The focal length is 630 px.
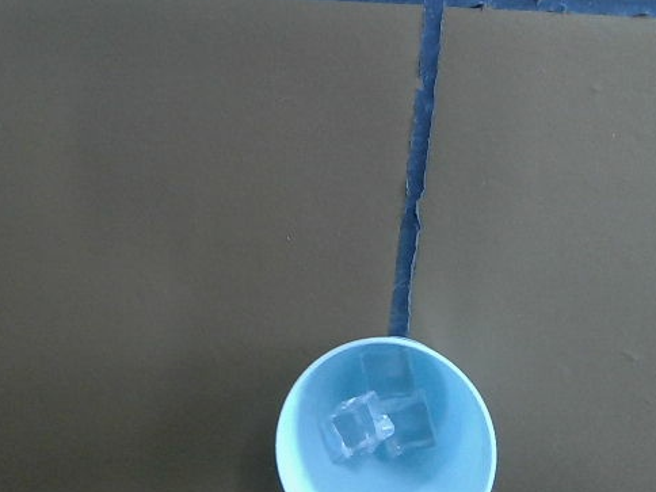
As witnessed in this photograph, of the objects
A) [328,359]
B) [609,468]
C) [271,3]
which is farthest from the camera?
[271,3]

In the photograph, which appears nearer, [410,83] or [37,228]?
[410,83]

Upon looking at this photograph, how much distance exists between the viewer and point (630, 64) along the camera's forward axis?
28.8 centimetres

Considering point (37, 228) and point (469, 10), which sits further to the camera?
point (37, 228)

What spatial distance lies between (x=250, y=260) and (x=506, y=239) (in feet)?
0.411

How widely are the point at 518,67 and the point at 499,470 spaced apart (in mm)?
191

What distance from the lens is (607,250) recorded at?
28.9 cm

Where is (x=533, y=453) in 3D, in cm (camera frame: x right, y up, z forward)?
(9.5, -9.6, 29.4)

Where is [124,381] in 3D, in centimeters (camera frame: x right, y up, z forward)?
(-10.3, -6.8, 32.3)

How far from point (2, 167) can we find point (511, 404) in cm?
28.6

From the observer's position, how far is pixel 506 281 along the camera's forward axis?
29.6 centimetres

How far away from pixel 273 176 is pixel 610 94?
0.167 metres

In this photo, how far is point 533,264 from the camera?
29.4 cm

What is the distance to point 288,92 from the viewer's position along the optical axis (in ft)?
1.024

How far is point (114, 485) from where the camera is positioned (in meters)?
0.323

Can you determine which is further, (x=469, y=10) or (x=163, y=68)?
(x=163, y=68)

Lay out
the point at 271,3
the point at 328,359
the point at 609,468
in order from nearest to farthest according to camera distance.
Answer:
the point at 328,359 → the point at 609,468 → the point at 271,3

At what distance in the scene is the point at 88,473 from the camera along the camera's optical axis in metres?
0.325

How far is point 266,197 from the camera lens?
31.3cm

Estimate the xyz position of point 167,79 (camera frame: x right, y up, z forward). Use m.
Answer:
(-0.083, 0.086, 0.321)

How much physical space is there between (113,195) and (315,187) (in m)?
0.105

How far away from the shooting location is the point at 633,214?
288 millimetres

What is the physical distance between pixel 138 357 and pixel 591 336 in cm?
22.0
